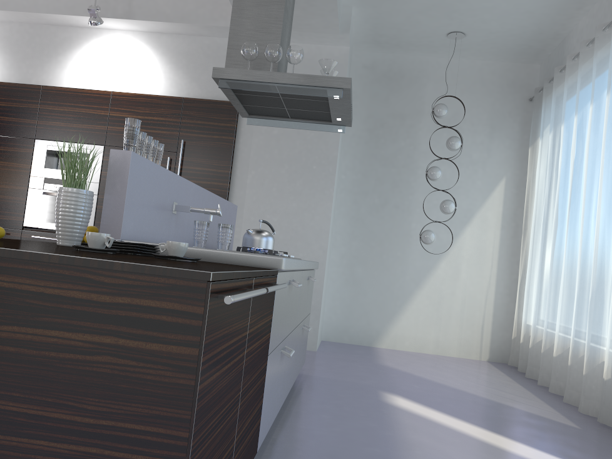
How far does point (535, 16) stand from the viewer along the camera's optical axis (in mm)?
5373

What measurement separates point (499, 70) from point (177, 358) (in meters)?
6.28

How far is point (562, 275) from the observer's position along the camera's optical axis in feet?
16.0

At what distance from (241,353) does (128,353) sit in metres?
0.52

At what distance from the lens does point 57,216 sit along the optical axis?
233 centimetres

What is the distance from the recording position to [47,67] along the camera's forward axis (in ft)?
20.2

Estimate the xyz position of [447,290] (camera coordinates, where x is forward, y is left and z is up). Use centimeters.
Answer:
(644, -165, -71)

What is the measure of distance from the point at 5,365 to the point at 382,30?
559cm

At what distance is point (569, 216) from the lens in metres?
4.82

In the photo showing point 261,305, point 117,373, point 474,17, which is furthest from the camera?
point 474,17

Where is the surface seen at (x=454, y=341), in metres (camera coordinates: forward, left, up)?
(6.40, -1.71, -1.29)

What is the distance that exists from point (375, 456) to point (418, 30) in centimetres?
469

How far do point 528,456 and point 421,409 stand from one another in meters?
0.87

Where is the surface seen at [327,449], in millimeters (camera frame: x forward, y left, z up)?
(2718, -106, -1078)

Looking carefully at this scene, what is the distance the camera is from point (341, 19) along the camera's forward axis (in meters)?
5.58

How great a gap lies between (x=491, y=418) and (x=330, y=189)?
2846 millimetres

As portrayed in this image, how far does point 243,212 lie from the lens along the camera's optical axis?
19.2ft

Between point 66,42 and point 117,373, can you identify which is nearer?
point 117,373

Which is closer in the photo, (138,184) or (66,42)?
(138,184)

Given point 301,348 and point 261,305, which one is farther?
point 301,348

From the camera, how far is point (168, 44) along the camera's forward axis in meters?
6.04

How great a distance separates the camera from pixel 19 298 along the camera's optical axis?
1.30 m

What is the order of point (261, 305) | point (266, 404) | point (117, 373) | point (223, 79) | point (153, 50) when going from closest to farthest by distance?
point (117, 373) → point (261, 305) → point (266, 404) → point (223, 79) → point (153, 50)
